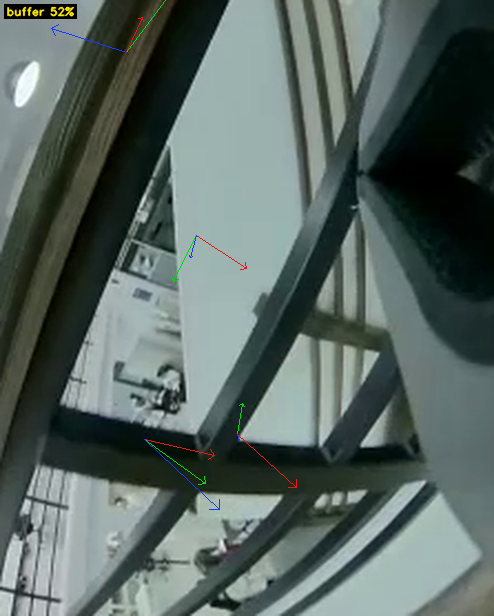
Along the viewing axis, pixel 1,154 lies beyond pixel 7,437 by 4.28 m.
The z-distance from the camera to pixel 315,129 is 1.64 m.
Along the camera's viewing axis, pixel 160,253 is 7.94 m out.
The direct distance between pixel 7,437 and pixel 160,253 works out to 8.03 m.
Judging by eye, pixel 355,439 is 0.42 m from the camera.
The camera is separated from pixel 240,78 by 1.42 m.
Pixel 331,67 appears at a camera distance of 1.49 m.
